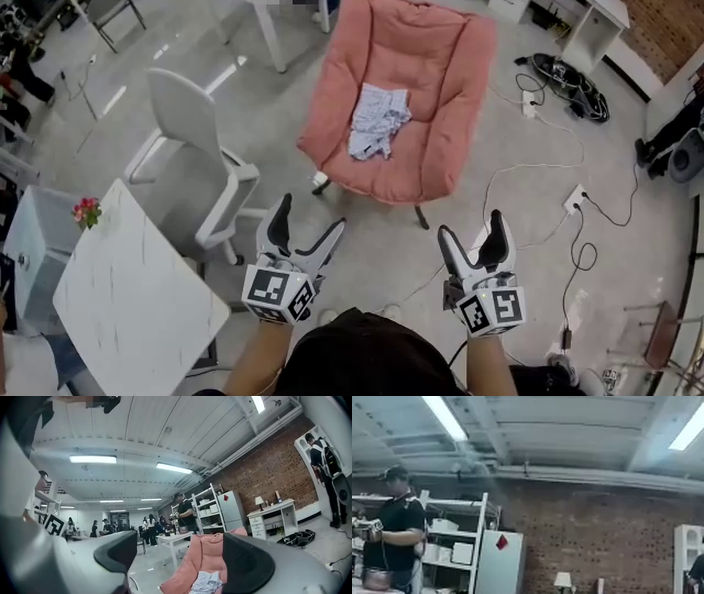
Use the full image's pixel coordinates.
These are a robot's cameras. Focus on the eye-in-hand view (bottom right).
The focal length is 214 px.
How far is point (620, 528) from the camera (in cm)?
321.9
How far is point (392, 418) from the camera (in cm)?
262.6
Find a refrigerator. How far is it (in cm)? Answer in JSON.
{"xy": [502, 567], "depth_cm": 265.0}
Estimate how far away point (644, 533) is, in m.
3.153
